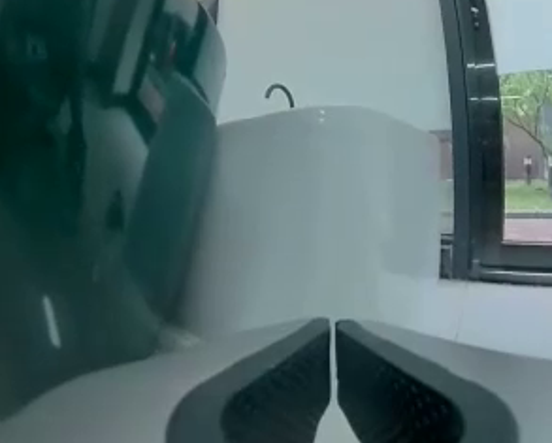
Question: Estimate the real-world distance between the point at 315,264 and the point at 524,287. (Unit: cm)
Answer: ~104.3 cm

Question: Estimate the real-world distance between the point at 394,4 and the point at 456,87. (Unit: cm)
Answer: ~58.1 cm

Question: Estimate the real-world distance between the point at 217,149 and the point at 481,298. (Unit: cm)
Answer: ~109.2 cm

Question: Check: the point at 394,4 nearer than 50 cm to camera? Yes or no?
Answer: No

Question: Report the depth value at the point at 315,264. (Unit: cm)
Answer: I'd say 53.3 cm.

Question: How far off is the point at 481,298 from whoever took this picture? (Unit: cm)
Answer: Depth: 94.2 cm.

